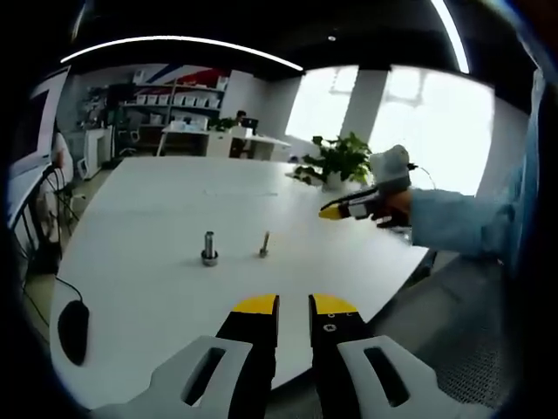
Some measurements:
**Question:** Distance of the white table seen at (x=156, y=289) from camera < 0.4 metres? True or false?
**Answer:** True.

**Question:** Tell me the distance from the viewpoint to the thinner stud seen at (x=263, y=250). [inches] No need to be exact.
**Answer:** ~15 inches.

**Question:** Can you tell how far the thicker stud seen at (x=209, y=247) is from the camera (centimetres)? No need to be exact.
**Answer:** ~31 centimetres.

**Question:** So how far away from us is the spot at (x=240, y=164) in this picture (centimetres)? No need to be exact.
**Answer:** ~105 centimetres.

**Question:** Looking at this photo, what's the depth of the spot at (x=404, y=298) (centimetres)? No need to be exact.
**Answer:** ~32 centimetres.

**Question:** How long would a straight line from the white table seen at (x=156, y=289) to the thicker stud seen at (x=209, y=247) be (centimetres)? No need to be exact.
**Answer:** ~13 centimetres.

